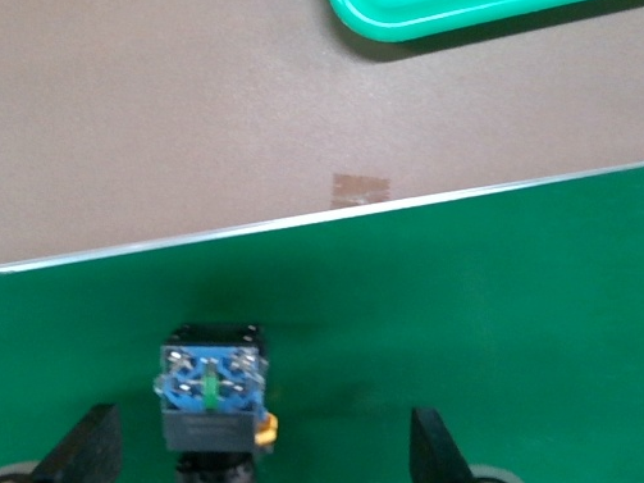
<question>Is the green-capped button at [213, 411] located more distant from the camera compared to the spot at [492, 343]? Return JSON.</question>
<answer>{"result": false}</answer>
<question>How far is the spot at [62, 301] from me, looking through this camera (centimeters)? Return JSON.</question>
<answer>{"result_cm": 19.1}</answer>
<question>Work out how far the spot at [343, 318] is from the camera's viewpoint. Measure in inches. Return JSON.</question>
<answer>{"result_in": 7.6}</answer>
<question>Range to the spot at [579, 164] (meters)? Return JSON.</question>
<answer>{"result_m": 0.261}</answer>
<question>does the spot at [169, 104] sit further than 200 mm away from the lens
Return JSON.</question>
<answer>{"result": true}</answer>
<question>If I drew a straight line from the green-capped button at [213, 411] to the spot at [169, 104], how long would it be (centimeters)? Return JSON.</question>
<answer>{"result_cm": 16.3}</answer>
